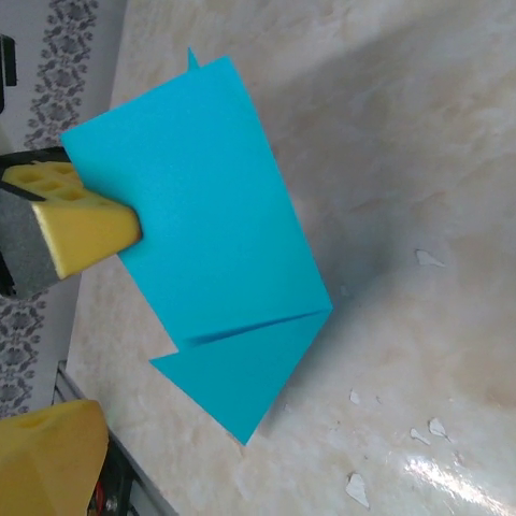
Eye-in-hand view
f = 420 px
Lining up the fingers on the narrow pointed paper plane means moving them 5 cm left and 1 cm up.
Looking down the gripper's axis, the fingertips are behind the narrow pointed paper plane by 9 cm.
